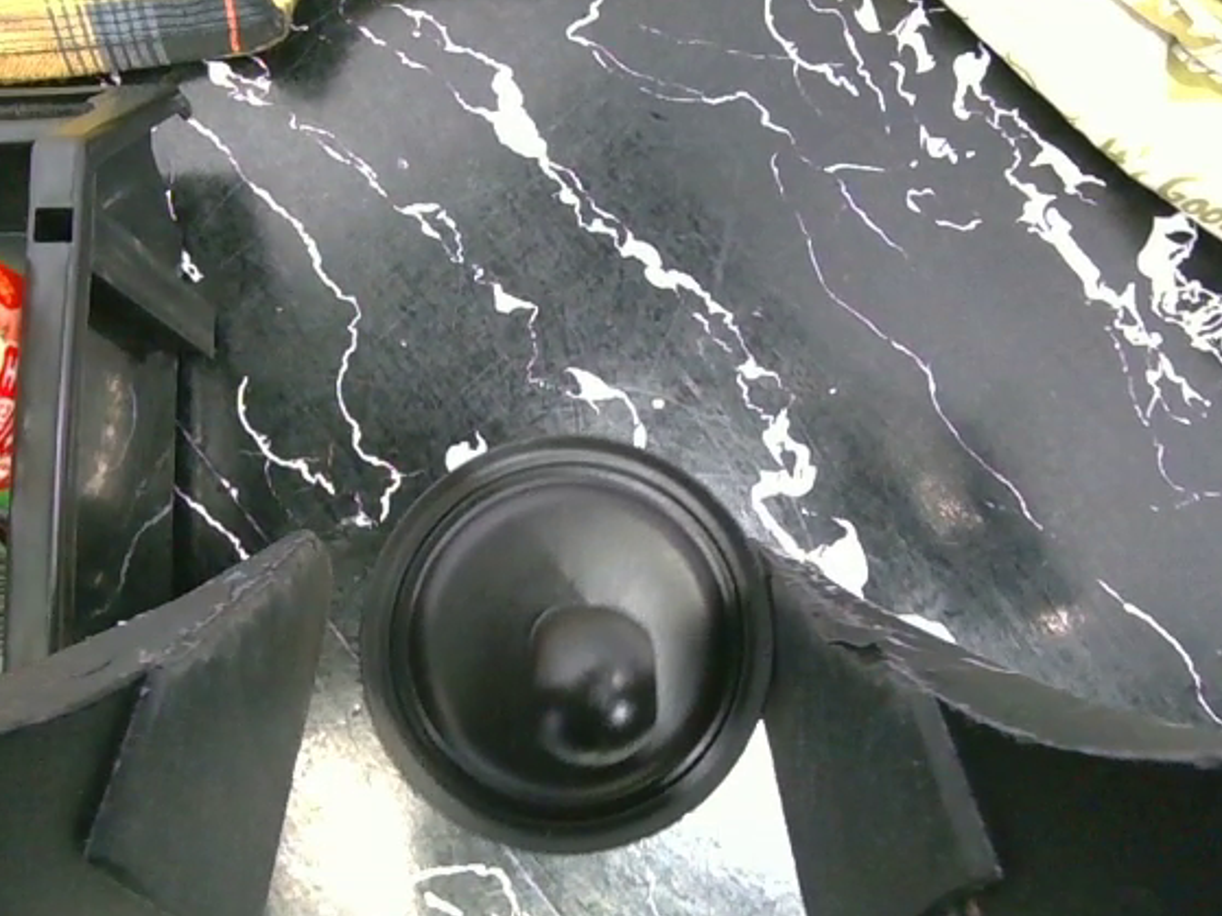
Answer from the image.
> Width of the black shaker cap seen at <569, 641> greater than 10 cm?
no
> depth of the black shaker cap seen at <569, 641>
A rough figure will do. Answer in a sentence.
The camera is separated from the black shaker cap seen at <569, 641> by 11 cm.
